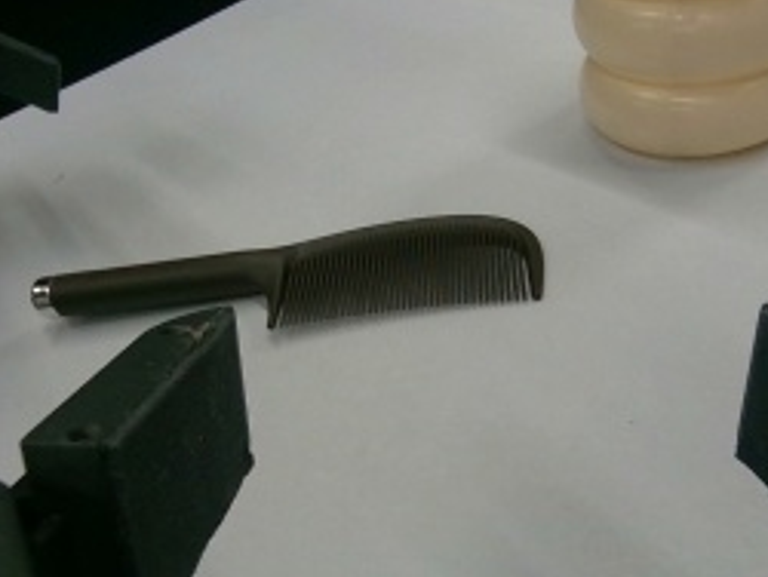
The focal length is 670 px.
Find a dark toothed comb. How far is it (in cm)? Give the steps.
Position in the image: (440, 259)
Endpoints: (36, 305), (543, 252)
Size in pixels = √((543 - 36)² + (305 - 252)²) = 510 px
True size ≈ 21.6 cm
Depth = focal length · true size / size in pixels = 670 · 21.6 / 510 = 28.4 cm
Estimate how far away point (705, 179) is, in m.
0.271
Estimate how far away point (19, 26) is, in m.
0.816
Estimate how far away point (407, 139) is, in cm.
34.6
